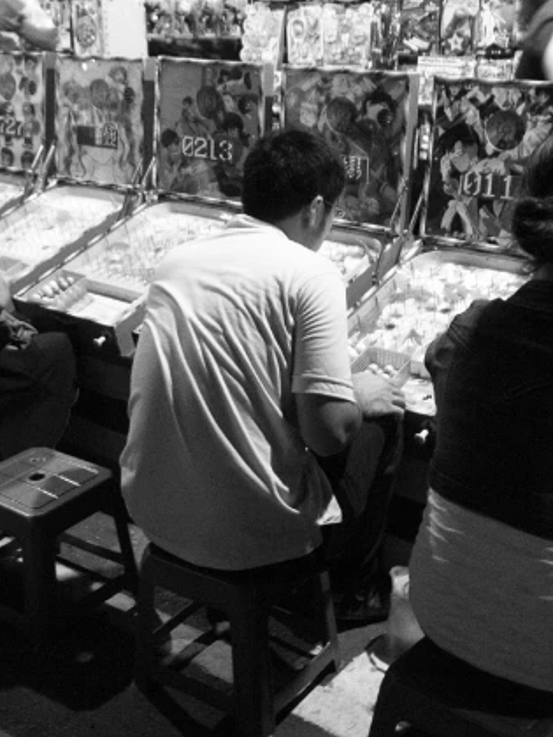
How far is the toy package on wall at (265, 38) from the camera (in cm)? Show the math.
Opposite edges: (261, 1), (261, 65)
Physical span ≈ 32.4 cm
Apparent span = 65 - 1 = 64 px
Focal length ≈ 1030 px
Distance from the camera = focal length · physical span / apparent span = 1030 · 32.4 / 64 = 521.4 cm
